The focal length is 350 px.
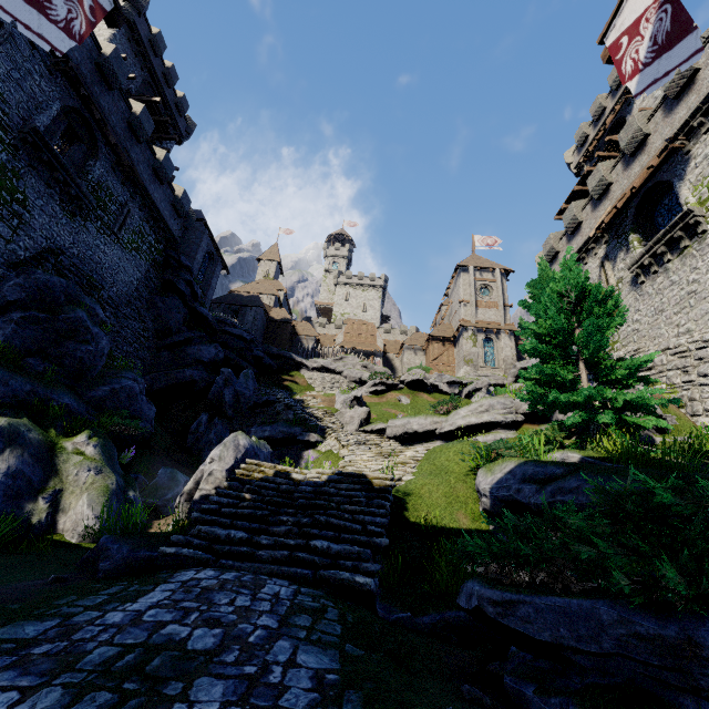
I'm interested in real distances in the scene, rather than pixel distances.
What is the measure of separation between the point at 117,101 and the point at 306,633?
27479 mm

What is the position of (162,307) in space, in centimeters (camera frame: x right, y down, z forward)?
(-1426, -349, 2630)

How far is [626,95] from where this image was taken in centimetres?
2900

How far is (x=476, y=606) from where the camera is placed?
150 inches

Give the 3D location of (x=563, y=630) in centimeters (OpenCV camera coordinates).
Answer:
(188, 249, 319)

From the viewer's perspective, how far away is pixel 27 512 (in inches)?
327

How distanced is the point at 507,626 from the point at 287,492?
5.77 m

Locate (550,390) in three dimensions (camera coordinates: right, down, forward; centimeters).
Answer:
(647, 119, 1173)

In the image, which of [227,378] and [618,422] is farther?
[227,378]

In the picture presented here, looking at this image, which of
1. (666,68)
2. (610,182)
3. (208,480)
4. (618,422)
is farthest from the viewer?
(610,182)

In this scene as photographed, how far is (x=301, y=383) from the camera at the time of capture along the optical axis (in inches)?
1366

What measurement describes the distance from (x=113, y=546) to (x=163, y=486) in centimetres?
929

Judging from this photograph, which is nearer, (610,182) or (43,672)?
(43,672)

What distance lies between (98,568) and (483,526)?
780cm

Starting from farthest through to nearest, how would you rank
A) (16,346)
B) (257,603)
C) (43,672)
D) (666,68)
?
(16,346), (666,68), (257,603), (43,672)

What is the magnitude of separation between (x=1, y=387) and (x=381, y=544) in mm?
11982

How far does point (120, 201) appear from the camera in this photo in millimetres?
21859

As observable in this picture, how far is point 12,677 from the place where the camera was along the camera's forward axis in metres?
2.59

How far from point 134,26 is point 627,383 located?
138 feet

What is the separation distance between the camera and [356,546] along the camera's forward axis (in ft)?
20.5

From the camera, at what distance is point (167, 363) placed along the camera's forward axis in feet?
85.9

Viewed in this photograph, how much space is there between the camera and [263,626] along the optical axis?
3.72 meters

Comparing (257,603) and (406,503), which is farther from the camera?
(406,503)
